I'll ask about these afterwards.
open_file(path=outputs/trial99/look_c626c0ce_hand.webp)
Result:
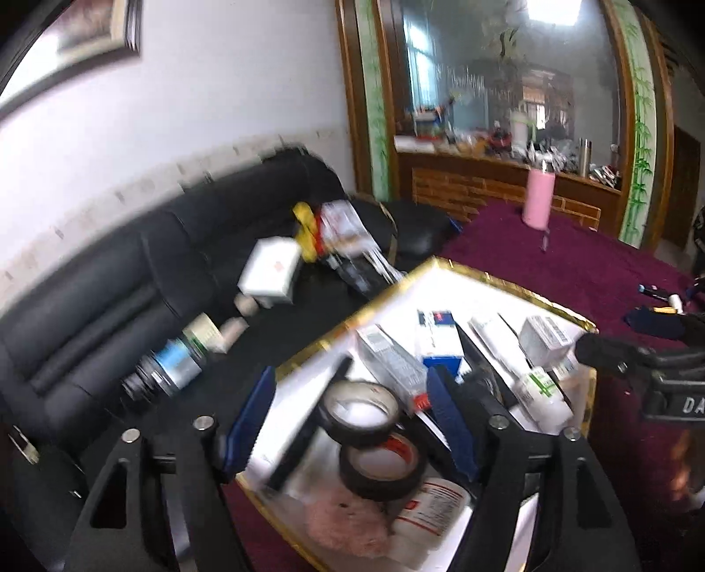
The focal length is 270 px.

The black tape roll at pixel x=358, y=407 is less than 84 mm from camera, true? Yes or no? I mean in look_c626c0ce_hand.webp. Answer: No
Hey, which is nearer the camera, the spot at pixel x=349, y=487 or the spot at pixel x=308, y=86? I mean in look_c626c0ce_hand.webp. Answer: It's the spot at pixel x=349, y=487.
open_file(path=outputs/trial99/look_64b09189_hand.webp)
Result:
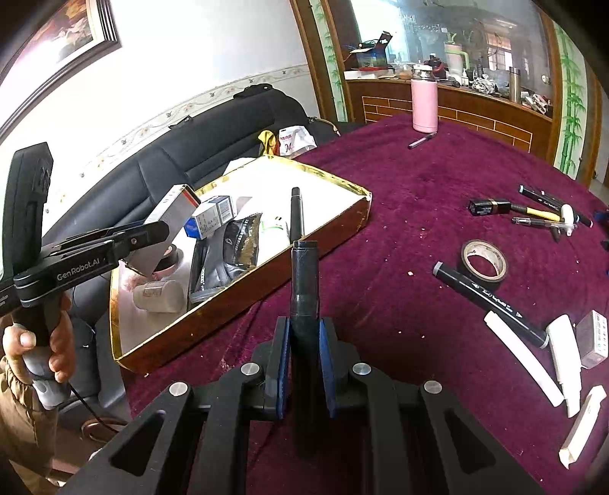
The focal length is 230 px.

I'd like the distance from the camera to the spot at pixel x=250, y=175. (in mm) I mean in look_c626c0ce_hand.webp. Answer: Around 1013 mm.
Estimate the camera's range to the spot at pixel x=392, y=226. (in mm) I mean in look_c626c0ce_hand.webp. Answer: Its depth is about 1178 mm.
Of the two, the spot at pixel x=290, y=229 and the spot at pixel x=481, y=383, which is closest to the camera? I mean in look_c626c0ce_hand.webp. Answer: Pretty sure it's the spot at pixel x=481, y=383.
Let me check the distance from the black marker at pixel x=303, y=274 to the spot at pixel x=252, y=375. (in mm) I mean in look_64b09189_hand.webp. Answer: I get 60 mm.
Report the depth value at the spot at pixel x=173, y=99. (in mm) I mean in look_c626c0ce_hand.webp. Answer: Estimated at 726 mm.
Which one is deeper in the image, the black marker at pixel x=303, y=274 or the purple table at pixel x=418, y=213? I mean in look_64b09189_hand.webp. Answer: Probably the purple table.
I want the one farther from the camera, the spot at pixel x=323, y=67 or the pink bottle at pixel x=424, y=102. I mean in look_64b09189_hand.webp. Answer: The spot at pixel x=323, y=67, by depth.
